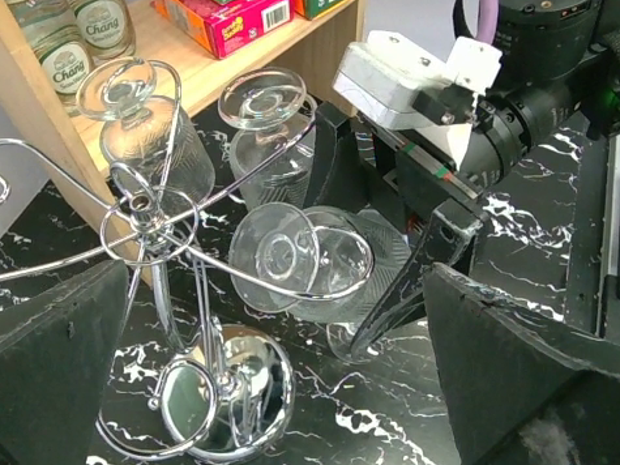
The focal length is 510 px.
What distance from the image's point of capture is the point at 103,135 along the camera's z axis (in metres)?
0.313

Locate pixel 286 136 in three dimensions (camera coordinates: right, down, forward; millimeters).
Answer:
(-16, -65, 343)

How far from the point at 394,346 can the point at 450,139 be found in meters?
0.370

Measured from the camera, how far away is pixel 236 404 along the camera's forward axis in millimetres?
522

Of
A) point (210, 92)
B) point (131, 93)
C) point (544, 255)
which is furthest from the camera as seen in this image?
point (544, 255)

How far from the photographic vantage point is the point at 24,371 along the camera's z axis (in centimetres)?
8.7

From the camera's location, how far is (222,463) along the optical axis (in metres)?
0.509

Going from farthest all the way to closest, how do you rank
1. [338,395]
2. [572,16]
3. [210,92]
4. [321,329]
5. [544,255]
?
[544,255]
[321,329]
[338,395]
[210,92]
[572,16]

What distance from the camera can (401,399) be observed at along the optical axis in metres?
0.549

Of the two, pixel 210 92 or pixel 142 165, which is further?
pixel 210 92

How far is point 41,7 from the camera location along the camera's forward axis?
0.406 metres

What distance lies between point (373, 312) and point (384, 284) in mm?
18

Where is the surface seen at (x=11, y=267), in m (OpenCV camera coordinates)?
(-0.393, 0.046, 0.644)

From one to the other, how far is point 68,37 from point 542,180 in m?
0.602

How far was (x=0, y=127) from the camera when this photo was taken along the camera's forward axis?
2.012 feet

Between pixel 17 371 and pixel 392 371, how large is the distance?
514mm

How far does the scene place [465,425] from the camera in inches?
4.71

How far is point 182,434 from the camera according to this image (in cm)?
52.0

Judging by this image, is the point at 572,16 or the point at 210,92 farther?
the point at 210,92

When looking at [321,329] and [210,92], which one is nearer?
[210,92]

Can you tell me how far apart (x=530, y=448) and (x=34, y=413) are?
0.089 meters

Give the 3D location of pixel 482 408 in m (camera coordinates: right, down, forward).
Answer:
(0.036, 0.037, 0.111)

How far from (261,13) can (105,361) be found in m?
0.475
